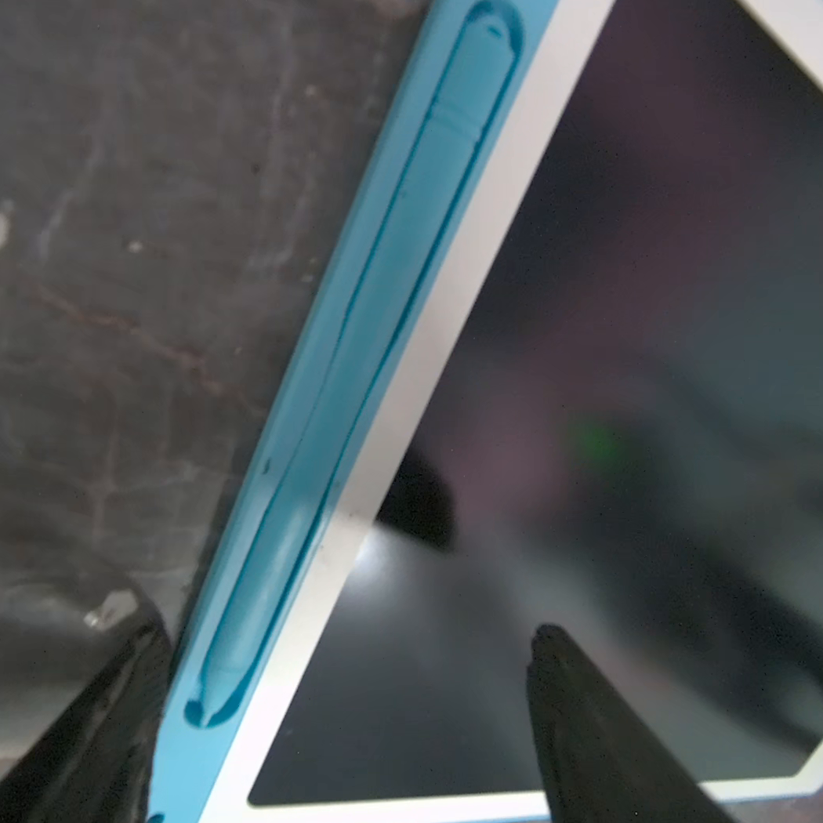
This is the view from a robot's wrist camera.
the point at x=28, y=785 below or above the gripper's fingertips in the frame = below
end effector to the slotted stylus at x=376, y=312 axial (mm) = 18
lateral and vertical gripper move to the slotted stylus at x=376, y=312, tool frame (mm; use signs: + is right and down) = 5, -57
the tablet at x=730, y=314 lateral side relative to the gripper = right
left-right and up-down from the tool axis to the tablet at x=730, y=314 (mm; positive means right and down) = 77, -50
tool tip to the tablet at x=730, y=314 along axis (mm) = 36
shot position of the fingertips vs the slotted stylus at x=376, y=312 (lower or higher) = lower
